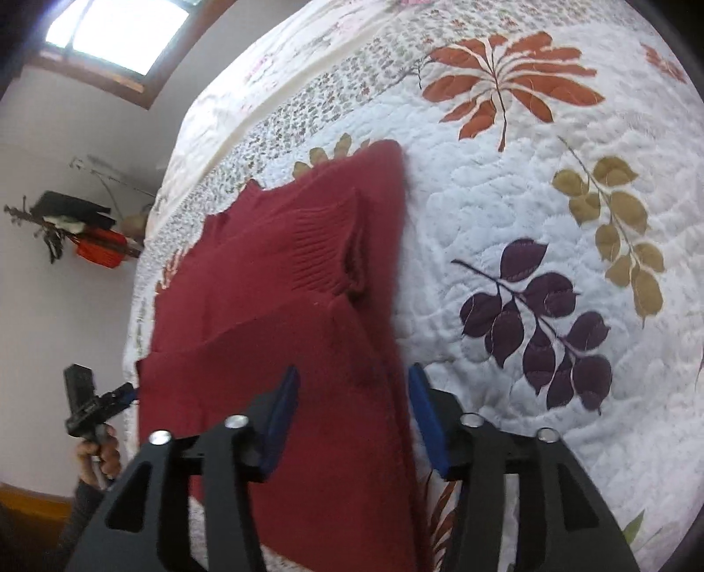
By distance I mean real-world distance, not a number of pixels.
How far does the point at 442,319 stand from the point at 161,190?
3.757 feet

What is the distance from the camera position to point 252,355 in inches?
8.09

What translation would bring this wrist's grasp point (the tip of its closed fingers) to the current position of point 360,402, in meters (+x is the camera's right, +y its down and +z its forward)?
(0.004, 0.021, 0.017)

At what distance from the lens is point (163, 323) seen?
1.231 ft

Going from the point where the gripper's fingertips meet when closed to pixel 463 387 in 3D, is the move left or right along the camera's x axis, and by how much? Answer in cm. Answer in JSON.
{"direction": "right", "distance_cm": 5.4}

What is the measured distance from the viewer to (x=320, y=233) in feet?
0.64

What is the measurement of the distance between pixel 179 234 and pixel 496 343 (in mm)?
599

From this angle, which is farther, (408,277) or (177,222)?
(177,222)

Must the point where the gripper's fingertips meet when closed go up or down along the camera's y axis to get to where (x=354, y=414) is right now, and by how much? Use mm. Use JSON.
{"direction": "down", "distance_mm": 28}

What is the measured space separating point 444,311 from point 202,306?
0.893 ft

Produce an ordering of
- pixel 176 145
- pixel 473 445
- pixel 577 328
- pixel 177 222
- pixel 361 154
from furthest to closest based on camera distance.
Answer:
1. pixel 176 145
2. pixel 177 222
3. pixel 361 154
4. pixel 577 328
5. pixel 473 445

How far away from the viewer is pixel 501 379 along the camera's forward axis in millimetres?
111

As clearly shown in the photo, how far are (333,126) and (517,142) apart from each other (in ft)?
0.68

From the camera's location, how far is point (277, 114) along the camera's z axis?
0.36 m

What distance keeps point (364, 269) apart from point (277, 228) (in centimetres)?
10.2

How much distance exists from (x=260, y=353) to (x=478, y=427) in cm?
17.0

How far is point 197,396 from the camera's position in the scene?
0.25 metres

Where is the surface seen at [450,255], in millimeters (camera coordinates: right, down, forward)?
(54, -25, 142)

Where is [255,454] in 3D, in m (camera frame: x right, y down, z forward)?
(-0.027, 0.043, 0.063)

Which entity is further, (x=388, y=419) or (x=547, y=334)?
(x=388, y=419)

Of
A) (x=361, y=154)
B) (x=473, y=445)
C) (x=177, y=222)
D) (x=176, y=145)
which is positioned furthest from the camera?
(x=176, y=145)

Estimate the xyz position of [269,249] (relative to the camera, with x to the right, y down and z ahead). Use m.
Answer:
(-0.071, -0.044, 0.227)

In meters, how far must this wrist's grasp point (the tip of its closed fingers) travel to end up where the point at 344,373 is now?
0.03

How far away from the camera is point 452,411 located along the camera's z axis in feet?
0.26

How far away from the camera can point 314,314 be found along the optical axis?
17.4cm

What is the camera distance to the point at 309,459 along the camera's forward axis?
151 mm

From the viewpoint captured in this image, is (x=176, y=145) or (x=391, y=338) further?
(x=176, y=145)
